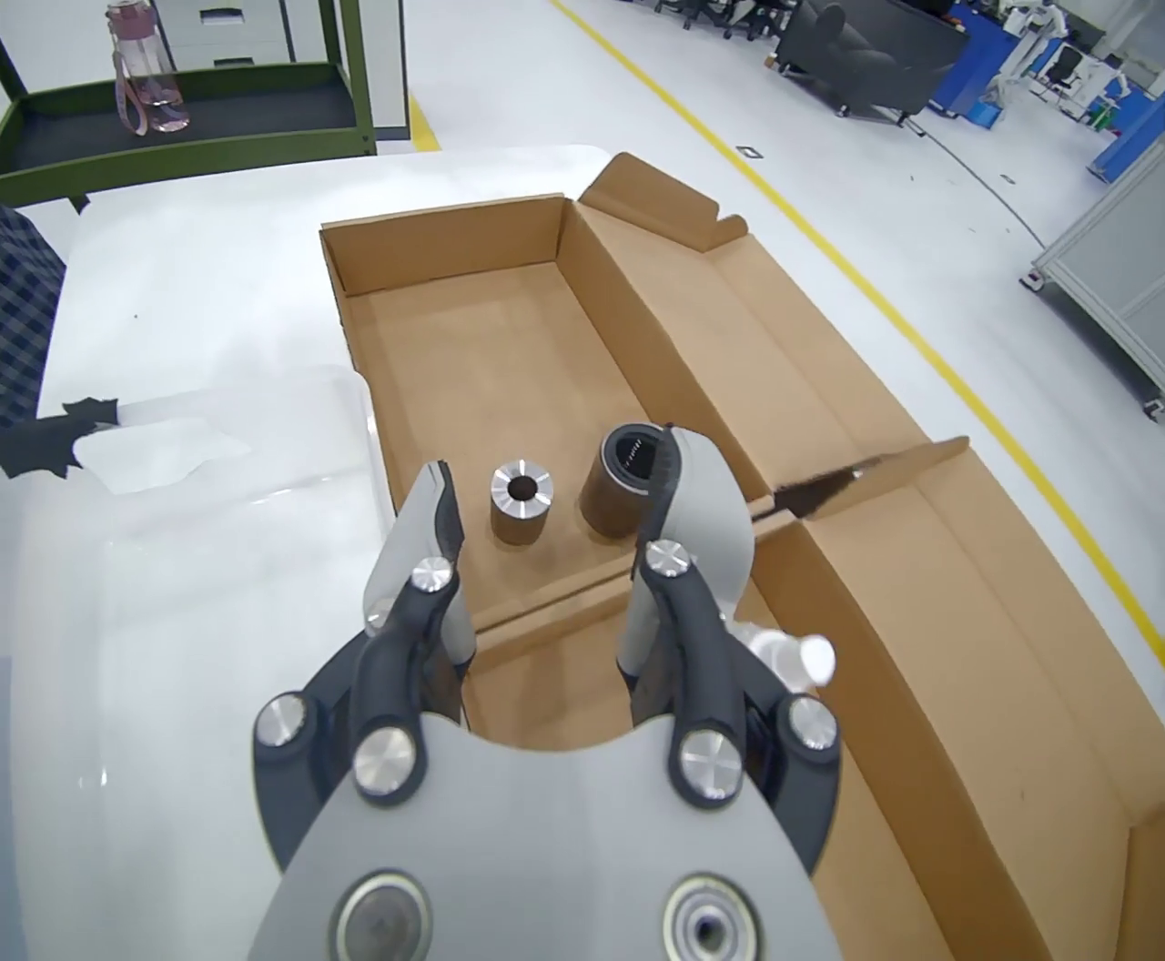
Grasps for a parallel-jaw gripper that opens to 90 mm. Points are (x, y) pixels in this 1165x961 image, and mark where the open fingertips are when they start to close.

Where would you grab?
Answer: [[474, 503], [563, 512]]

